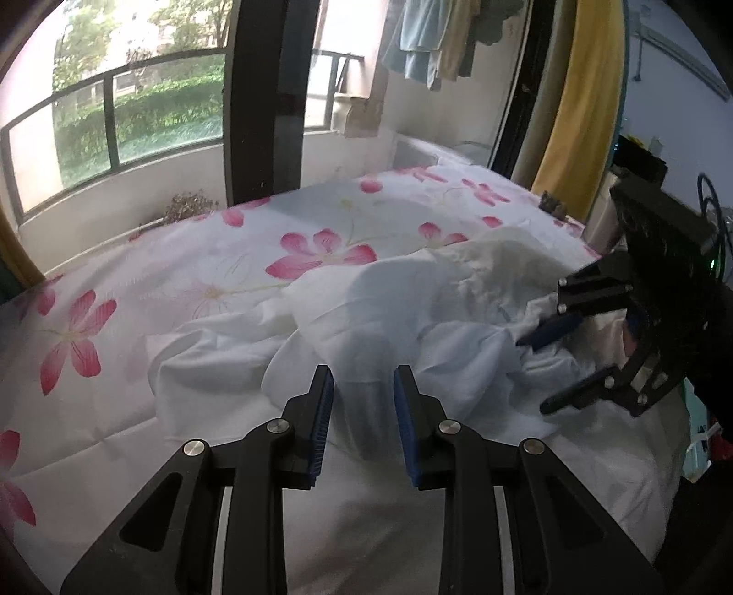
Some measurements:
Input: Is pixel x=208, y=371 nearer to the camera than pixel x=400, y=477, or the other way round? Reply in plain English.
Output: I'd say pixel x=400, y=477.
Input: Which is closer: pixel x=562, y=113, pixel x=160, y=385? Reply in plain English.
Output: It's pixel x=160, y=385.
Input: Let me know the depth of pixel x=407, y=477. Reply in plain English.
Output: It's 12.3 centimetres away.
Input: Would you say pixel x=357, y=525 sits under 4 centimetres away from the camera?
Output: No
